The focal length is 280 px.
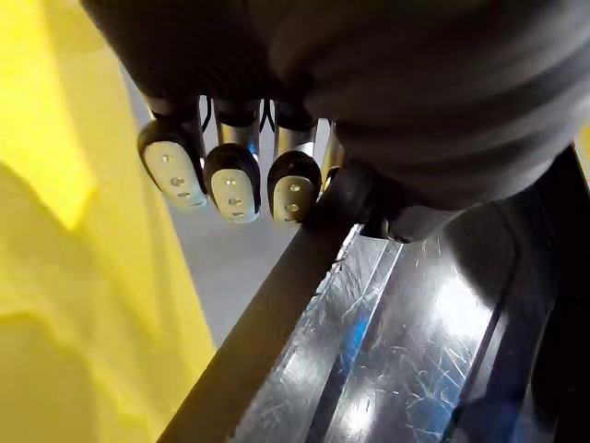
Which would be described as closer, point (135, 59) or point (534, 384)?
point (135, 59)

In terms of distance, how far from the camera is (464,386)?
15.6 cm

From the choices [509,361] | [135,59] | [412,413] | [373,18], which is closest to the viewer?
[373,18]

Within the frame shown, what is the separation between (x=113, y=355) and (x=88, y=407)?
0.030 meters

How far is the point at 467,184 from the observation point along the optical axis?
68mm

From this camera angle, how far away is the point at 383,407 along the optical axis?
118 mm

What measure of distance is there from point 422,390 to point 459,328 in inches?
1.70

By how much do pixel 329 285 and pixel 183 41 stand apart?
0.242 feet

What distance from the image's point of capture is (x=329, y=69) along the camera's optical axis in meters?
0.059

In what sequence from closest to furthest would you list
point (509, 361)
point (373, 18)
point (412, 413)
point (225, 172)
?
1. point (373, 18)
2. point (225, 172)
3. point (412, 413)
4. point (509, 361)

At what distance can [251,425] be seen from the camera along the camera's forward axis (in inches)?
2.83

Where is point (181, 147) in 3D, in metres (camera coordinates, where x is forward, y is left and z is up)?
(0.092, 0.039, 0.027)

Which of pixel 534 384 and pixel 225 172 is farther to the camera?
pixel 534 384

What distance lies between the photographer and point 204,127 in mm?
246

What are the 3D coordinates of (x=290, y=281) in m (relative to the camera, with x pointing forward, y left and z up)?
(0.088, 0.003, -0.016)

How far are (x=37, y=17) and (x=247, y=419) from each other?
28.3 centimetres

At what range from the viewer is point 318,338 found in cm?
10.0

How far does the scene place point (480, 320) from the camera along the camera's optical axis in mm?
166

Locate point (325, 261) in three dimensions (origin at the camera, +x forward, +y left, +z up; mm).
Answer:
(86, -8, -10)

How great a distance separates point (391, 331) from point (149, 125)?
4.94 inches

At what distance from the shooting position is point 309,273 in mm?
86

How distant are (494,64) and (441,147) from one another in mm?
17

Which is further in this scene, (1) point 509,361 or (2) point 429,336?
(1) point 509,361
